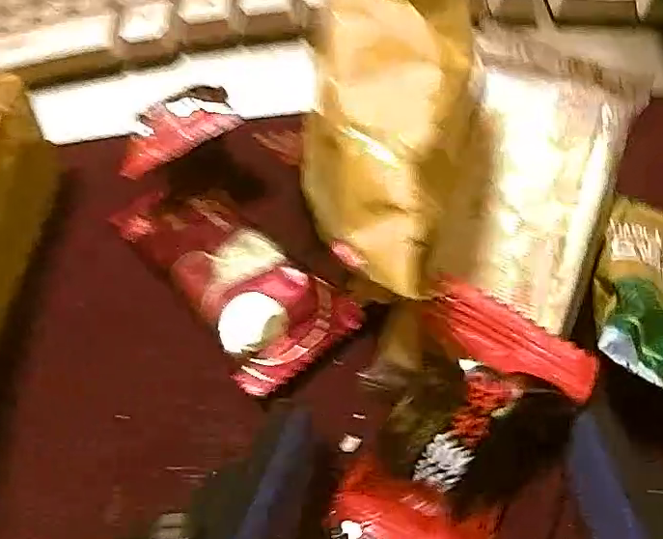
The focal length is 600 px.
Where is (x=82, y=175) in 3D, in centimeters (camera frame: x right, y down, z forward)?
(-9.0, -3.2, 19.7)

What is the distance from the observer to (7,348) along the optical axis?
15.8 cm

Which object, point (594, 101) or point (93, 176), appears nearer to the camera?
point (594, 101)

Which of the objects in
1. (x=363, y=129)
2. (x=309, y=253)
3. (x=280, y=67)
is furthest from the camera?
(x=280, y=67)

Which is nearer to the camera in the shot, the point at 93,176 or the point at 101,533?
the point at 101,533

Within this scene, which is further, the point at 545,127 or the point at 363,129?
the point at 545,127

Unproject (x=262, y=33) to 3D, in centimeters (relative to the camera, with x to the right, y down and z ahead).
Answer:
(-2.8, -8.8, 21.2)

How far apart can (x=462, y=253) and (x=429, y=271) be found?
29 mm

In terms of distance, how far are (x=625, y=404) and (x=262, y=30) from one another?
0.18 metres

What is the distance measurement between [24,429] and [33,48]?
15.2cm

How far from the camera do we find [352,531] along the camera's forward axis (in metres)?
0.12

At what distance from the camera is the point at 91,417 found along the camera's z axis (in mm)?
143

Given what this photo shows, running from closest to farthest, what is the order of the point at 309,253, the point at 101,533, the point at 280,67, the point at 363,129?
the point at 363,129
the point at 101,533
the point at 309,253
the point at 280,67

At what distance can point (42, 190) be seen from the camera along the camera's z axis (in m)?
0.18

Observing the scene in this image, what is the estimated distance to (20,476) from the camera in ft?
0.44

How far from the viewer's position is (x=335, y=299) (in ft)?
0.49

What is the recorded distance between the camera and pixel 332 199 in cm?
11.0

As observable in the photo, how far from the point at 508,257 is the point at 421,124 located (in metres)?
0.04

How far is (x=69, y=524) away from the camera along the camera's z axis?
12.7 cm

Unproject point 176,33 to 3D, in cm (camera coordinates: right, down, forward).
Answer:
(-6.2, -8.8, 21.0)

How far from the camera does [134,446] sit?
0.14 metres

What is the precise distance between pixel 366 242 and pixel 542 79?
6.8cm

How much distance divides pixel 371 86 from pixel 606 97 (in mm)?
66
